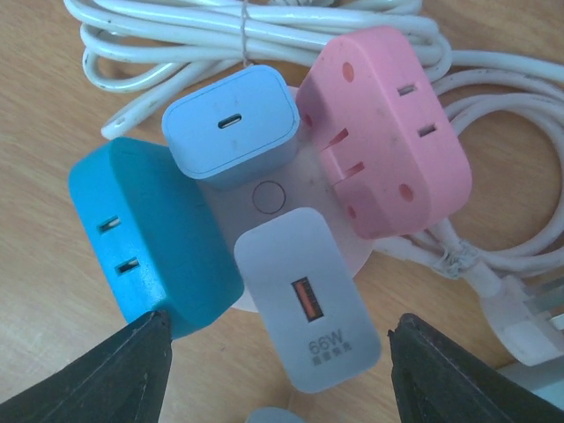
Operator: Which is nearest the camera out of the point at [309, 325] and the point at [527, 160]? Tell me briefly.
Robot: The nearer one is the point at [309, 325].
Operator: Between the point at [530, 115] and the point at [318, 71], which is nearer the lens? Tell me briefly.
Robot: The point at [318, 71] is closest.
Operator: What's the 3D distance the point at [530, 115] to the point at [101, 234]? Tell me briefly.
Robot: Somewhere around 20.1 cm.
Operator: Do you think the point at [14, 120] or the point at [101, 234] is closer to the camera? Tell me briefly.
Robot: The closer one is the point at [101, 234].
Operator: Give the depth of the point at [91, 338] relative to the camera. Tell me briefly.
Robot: It's about 18.1 cm away.
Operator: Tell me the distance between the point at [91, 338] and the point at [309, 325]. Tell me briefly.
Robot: It's about 13.9 cm.
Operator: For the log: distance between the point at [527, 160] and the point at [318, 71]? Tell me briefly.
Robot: Around 12.9 cm.
